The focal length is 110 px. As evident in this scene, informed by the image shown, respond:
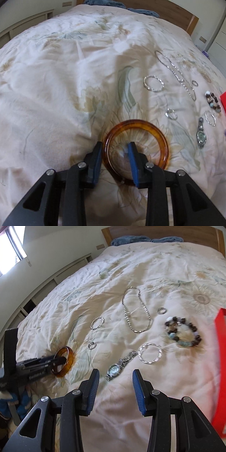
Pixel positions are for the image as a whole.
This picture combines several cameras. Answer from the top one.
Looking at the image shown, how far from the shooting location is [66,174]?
0.209 ft

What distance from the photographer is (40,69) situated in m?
0.123

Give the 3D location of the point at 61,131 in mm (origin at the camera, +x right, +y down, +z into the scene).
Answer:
(-42, 15, 79)

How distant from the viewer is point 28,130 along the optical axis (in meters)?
0.079

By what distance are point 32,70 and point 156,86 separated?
0.679 feet

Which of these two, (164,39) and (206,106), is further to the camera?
(164,39)

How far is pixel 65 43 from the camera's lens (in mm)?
175

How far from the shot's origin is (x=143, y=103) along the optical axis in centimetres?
14.2

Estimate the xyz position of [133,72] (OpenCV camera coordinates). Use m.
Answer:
(0.032, -0.064, 0.159)

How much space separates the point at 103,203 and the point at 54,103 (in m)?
0.106

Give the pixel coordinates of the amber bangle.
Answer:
(152, 126)

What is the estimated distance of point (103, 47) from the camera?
7.16 inches

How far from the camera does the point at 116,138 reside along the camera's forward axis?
0.107 metres

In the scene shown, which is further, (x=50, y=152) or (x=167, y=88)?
(x=167, y=88)

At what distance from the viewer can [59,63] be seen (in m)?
0.140

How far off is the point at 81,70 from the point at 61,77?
1.12 inches

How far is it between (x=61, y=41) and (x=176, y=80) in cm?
26.2

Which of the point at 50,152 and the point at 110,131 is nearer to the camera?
the point at 50,152
